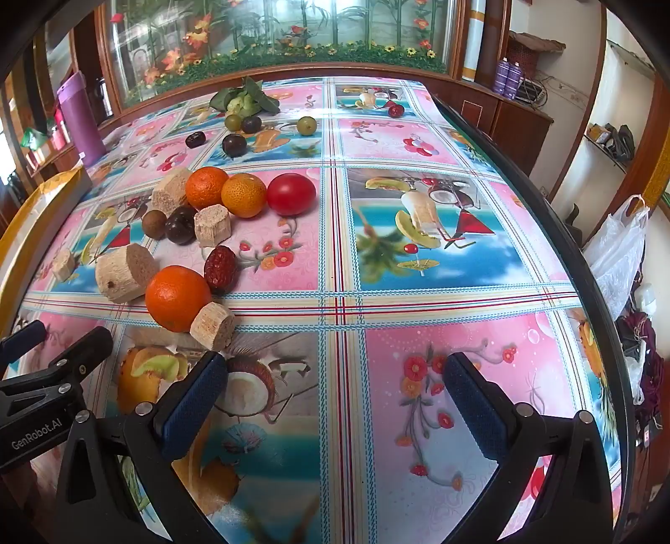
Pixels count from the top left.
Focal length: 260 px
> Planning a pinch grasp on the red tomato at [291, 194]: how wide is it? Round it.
3 centimetres.
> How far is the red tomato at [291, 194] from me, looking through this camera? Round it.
16 centimetres.
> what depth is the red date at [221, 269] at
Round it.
13 centimetres.
